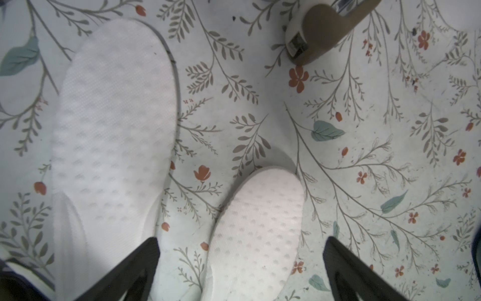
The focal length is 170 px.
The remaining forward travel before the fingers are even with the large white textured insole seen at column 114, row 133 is 4.4 cm.
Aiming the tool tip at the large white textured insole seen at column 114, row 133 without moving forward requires 8.5 cm left and 4.6 cm up.
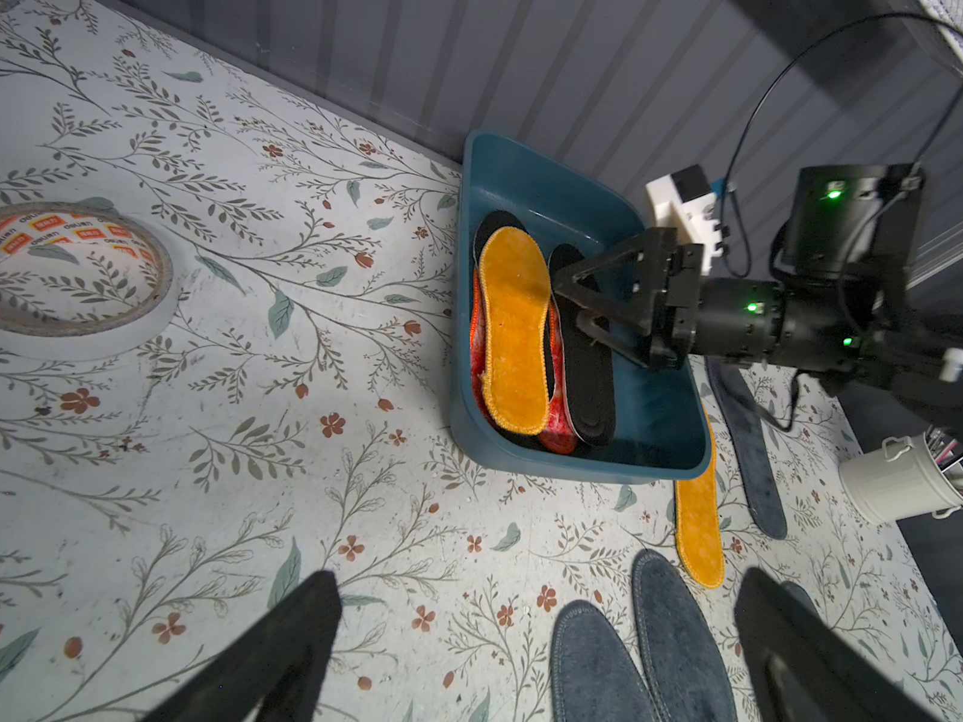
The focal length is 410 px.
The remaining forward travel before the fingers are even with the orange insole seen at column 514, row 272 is 32.9 cm.
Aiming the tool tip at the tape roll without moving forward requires 28.4 cm left and 1.7 cm up.
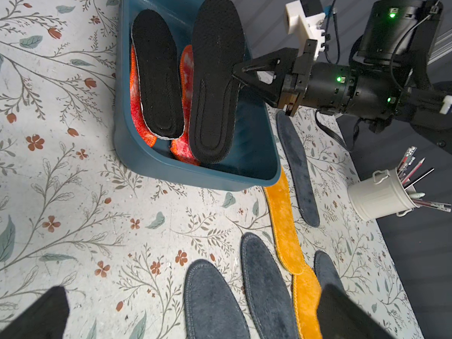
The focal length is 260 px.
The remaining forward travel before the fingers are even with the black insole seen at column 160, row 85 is 30.1 cm.
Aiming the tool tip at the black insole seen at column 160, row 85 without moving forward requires 4.4 cm left and 0.6 cm up.
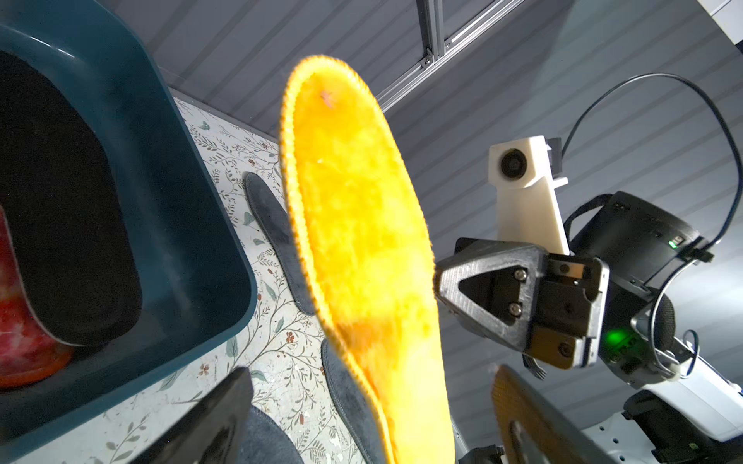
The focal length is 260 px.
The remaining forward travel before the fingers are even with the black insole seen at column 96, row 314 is 7.6 cm.
